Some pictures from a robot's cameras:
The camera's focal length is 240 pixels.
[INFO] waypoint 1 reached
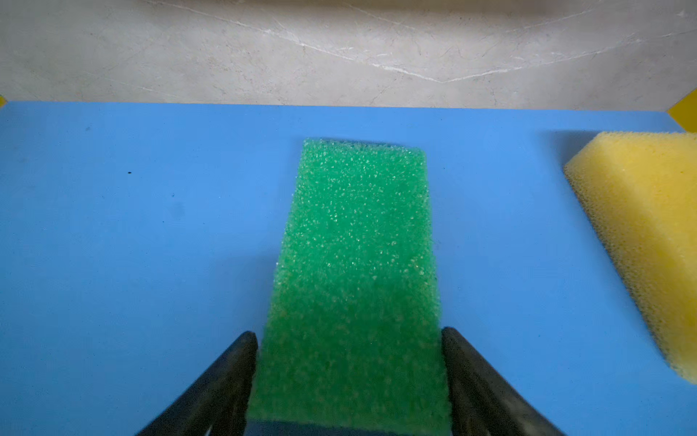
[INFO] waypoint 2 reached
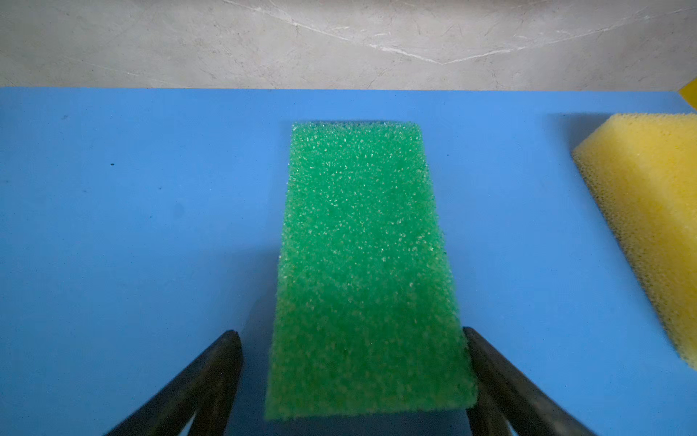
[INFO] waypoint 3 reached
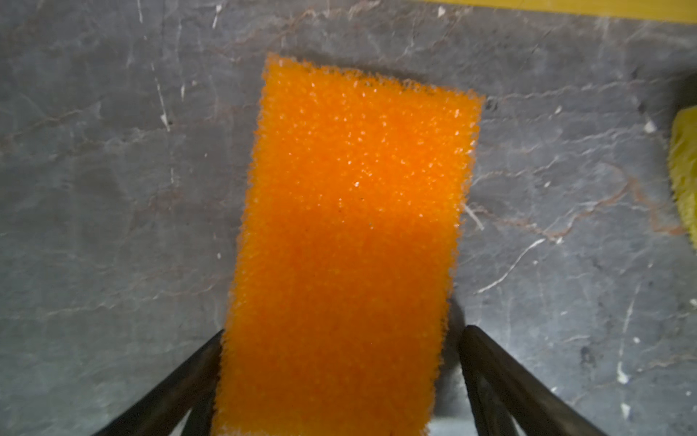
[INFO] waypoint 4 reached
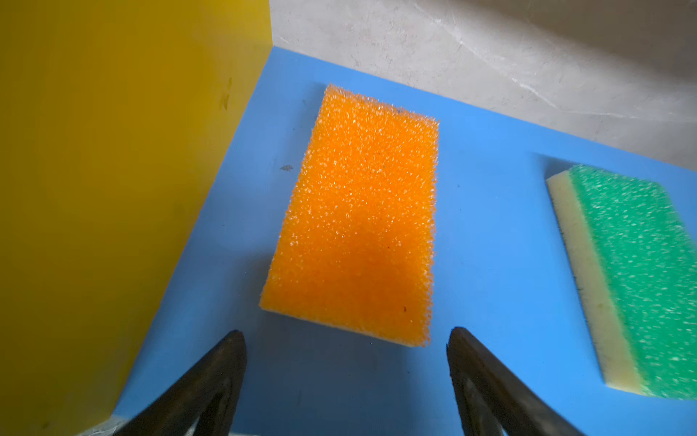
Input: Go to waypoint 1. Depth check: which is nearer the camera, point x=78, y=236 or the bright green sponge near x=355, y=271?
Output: bright green sponge near x=355, y=271
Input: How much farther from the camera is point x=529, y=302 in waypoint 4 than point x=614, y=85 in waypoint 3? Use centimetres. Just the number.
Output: 3.5
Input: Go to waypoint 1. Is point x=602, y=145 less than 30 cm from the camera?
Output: yes
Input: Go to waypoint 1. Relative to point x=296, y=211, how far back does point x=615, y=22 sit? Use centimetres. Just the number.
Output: 17.5
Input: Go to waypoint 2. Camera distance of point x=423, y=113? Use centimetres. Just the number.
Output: 15.6
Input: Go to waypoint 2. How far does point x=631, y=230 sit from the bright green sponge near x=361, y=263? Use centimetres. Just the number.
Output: 13.7
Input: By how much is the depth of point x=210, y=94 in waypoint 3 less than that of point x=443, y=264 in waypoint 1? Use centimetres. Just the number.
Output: 2.6
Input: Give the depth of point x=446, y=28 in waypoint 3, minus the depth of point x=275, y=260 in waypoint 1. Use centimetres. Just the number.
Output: -2.3
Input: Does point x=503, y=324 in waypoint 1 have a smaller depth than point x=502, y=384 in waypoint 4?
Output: no
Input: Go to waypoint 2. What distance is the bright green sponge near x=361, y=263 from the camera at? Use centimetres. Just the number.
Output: 9.3
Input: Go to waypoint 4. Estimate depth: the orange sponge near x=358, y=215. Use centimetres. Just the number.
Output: 11.2
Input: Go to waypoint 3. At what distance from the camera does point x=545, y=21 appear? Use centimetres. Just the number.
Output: 9.6
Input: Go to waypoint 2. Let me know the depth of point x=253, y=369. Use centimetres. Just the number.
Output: 9.3
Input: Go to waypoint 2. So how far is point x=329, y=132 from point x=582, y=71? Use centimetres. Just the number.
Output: 42.9
